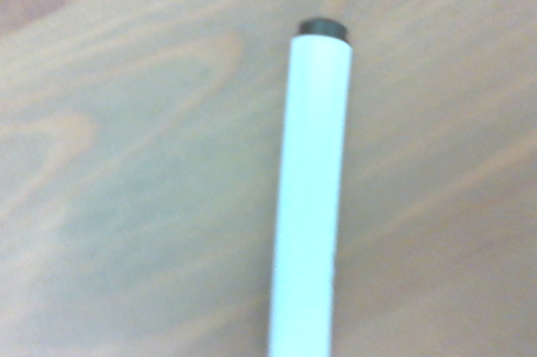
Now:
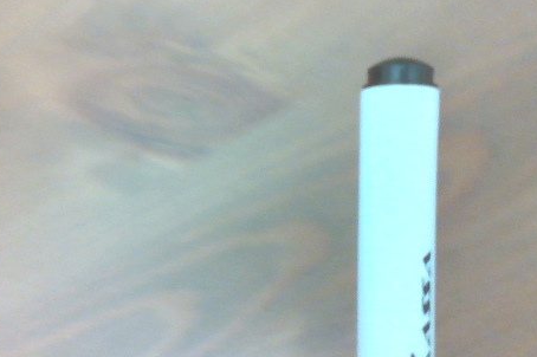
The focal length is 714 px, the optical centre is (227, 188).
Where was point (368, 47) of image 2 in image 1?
out of view
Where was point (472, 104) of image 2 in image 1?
[233, 9]
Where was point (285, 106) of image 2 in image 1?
[68, 5]
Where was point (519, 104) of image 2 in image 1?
[273, 10]
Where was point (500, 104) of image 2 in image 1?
[257, 9]
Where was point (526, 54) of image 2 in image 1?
out of view
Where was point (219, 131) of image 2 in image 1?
[6, 26]
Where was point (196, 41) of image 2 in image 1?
out of view
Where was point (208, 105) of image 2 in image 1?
out of view
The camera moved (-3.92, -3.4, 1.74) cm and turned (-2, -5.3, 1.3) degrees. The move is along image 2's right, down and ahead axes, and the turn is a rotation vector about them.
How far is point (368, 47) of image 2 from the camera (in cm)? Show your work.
Same point in image 1: out of view, so can't triangulate
Depth by eye ≈ 16.9 cm
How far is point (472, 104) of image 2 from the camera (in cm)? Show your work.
Same point in image 1: (233, 9)
Lens distortion: small
Without the rotation = (233, 9) rotated by (2, 5.3, -1.3) degrees = (295, -20)
Disparity in x = 295 - 472 = -177 px
Pixels from centre = 295 - 227 = 68 px
Depth = (focal length · move right - pixels from centre · move ahead) / disparity = (714 · (-3.92) - 68 · 1.74) / (-177) = (-2798.88 - 118.32) / (-177) = -2917.2 / (-177) = 16.5 cm
